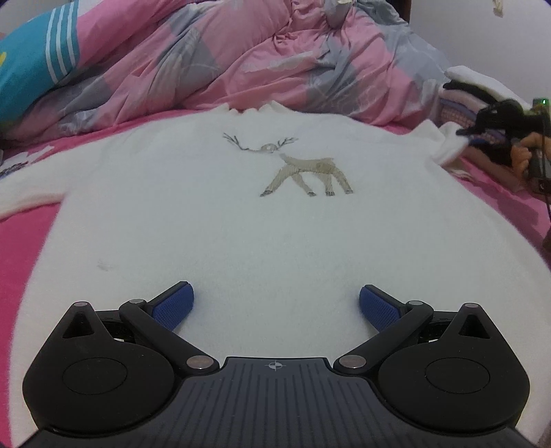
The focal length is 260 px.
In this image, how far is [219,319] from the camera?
0.409 feet

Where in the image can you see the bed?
(20,248)

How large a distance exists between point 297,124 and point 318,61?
19.2 cm

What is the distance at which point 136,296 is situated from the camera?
0.420ft

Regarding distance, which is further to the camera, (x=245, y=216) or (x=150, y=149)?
(x=150, y=149)

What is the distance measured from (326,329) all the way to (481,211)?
9.22 inches

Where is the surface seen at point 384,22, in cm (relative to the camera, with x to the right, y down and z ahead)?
(33.3, -62.8, 55.5)

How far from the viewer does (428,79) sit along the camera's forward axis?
48.7 cm

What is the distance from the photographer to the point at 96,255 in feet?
0.480

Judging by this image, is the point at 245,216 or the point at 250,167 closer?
the point at 245,216

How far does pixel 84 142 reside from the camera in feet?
1.146

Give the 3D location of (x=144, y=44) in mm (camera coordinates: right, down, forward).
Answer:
(-274, -378, 382)

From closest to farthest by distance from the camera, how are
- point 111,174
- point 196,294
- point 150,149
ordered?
point 196,294 → point 111,174 → point 150,149

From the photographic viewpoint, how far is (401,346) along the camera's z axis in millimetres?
67

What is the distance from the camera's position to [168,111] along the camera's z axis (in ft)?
1.477

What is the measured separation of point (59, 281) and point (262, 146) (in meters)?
0.273

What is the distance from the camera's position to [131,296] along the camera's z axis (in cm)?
12.7

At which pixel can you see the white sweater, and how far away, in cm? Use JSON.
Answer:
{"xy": [261, 220], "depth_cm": 19.4}

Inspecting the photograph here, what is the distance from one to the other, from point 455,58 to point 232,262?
185.5 cm
